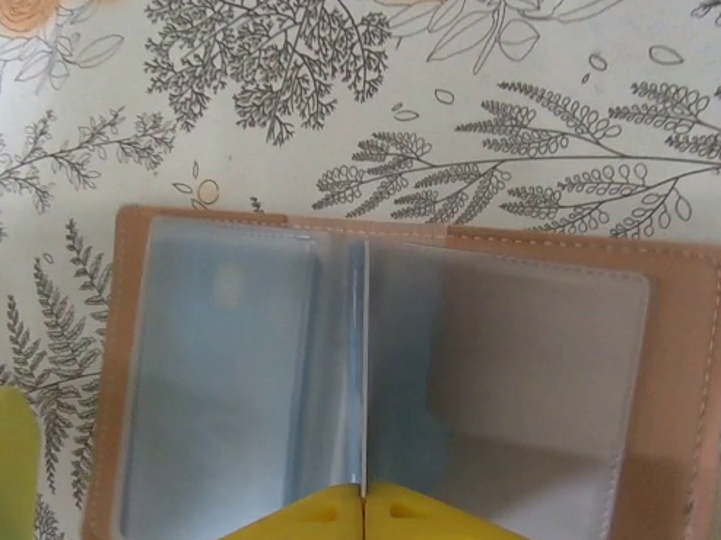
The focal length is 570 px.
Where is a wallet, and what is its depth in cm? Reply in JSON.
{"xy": [521, 378], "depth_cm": 12.4}
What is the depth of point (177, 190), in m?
0.170
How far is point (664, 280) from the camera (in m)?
0.117
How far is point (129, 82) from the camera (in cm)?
18.0
